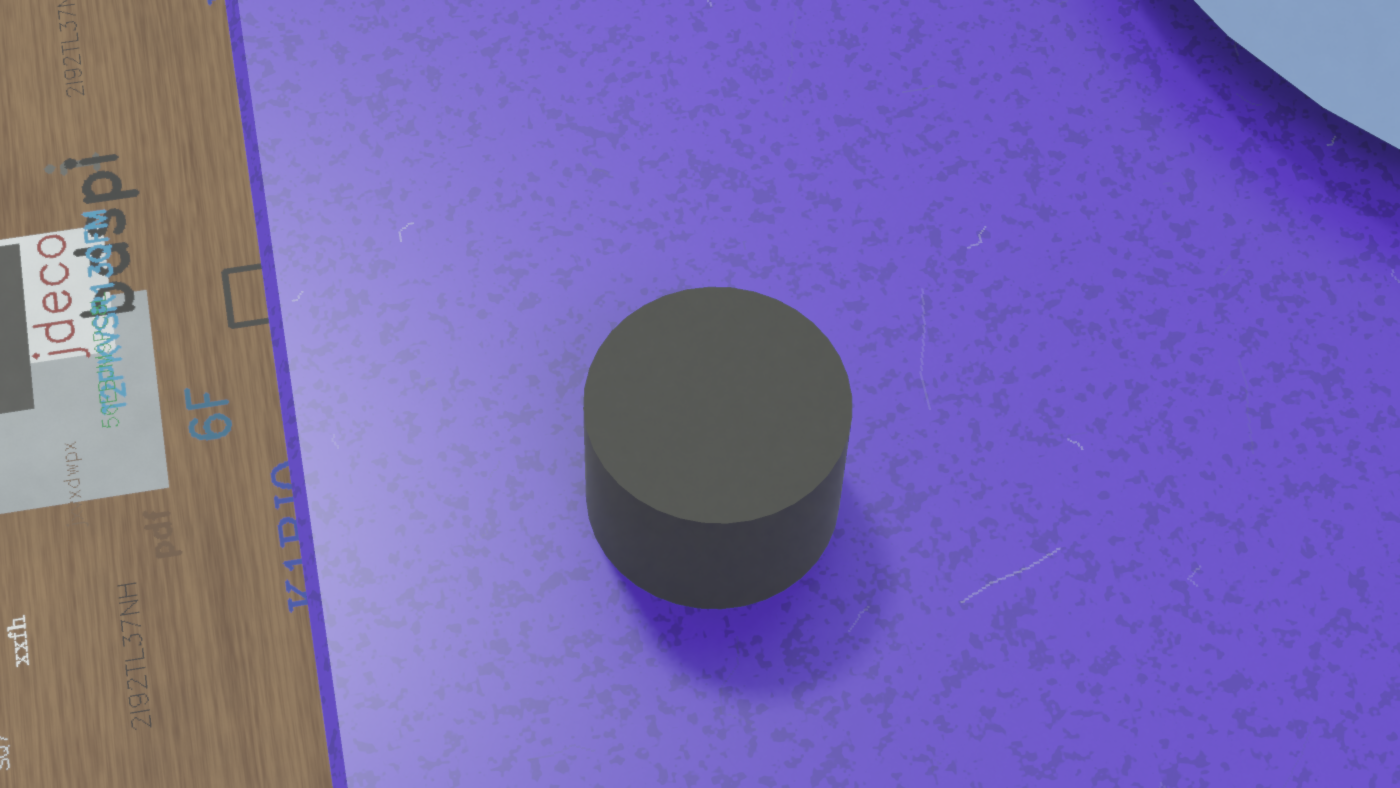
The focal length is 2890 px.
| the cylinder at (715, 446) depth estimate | 15 in |
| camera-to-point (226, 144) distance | 61 in |
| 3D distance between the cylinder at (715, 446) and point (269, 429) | 44 in |
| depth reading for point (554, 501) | 16 in |
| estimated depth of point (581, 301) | 16 in |
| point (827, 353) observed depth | 15 in |
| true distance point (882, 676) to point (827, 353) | 2 in |
